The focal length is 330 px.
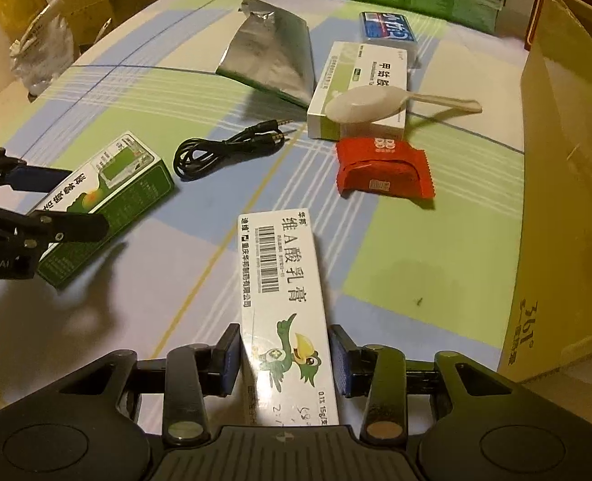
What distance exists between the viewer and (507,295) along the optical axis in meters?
0.175

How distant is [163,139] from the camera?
266mm

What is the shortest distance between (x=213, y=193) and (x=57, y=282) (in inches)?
5.07

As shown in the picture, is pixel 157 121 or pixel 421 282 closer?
pixel 421 282

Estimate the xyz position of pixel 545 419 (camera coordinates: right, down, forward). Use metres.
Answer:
(0.053, 0.037, 0.050)

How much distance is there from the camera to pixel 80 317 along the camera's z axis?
0.184m

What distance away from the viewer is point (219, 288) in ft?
0.623

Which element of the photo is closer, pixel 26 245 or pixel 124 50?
pixel 26 245

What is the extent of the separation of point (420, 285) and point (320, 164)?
0.356 ft

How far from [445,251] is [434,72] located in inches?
8.31

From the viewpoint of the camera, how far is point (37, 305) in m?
0.190

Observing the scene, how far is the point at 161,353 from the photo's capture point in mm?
171

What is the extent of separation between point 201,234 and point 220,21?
1.153 ft

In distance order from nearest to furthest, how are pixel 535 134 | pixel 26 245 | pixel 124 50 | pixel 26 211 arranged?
pixel 26 245
pixel 535 134
pixel 26 211
pixel 124 50

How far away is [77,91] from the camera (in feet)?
1.119

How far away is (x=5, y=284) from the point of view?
0.659ft

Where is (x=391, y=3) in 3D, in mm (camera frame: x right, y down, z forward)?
(138, -337, 384)

